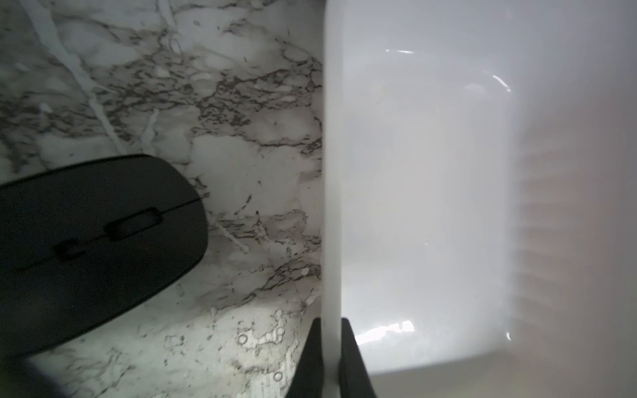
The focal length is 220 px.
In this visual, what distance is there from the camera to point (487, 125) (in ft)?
0.46

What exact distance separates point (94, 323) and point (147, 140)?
7.0cm

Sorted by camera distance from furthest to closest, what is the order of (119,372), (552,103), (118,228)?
(552,103), (119,372), (118,228)

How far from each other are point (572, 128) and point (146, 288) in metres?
0.22

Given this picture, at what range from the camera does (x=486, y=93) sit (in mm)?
139

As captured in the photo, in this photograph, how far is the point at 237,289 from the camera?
0.373ft

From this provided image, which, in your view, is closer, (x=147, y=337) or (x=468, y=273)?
(x=147, y=337)

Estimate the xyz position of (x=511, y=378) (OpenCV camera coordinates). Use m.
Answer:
(0.121, 0.108, 0.145)

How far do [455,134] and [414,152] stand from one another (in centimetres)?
3.0

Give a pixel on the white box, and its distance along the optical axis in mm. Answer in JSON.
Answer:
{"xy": [431, 207], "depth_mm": 137}

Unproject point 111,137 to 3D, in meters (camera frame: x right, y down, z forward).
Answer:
(-0.093, -0.027, 0.097)

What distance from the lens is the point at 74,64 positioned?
3.62 inches

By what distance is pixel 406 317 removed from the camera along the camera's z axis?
137 millimetres

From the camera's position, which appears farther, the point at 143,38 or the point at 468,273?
the point at 468,273

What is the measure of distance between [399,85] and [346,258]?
97 mm

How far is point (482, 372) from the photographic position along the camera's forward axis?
0.14 meters

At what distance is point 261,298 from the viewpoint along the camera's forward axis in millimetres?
117

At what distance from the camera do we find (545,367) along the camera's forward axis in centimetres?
13.8
